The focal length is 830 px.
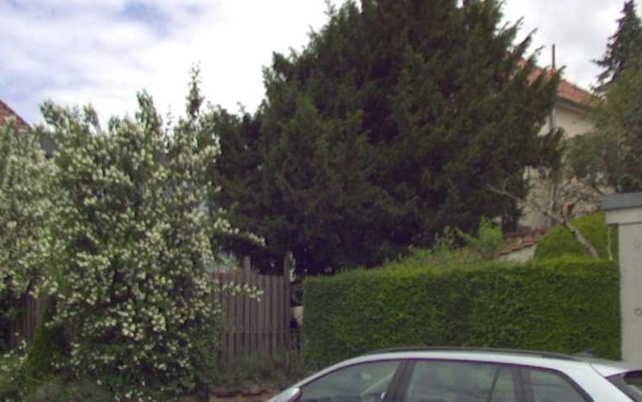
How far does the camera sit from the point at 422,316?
9.96 meters

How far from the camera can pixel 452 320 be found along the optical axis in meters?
9.78

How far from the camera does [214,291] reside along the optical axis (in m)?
13.6

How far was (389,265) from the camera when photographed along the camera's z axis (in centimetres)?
1282

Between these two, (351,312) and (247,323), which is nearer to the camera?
(351,312)

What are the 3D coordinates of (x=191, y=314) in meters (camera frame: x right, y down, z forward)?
(-2.08, 1.75, 13.11)

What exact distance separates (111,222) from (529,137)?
8.13 meters

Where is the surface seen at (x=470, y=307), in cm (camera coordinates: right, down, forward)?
(171, 120, 965)

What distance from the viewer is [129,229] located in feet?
41.6

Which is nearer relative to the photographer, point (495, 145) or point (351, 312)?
point (351, 312)

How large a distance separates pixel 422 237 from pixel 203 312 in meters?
5.10

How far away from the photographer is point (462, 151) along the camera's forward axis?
1523cm

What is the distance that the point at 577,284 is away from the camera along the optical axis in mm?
9082

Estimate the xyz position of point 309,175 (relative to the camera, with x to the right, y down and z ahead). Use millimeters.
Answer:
(-229, -437, 15226)

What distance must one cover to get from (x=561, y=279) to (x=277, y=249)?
34.7ft

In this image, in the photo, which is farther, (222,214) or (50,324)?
(222,214)

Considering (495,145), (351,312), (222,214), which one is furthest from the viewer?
(222,214)

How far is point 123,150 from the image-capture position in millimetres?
12821

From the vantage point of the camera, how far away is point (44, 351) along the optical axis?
14044 millimetres

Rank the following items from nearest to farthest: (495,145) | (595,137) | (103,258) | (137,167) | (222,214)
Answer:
(103,258)
(137,167)
(495,145)
(222,214)
(595,137)

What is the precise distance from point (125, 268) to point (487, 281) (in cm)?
573

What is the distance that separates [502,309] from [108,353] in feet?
20.9

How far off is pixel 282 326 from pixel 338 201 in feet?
8.90
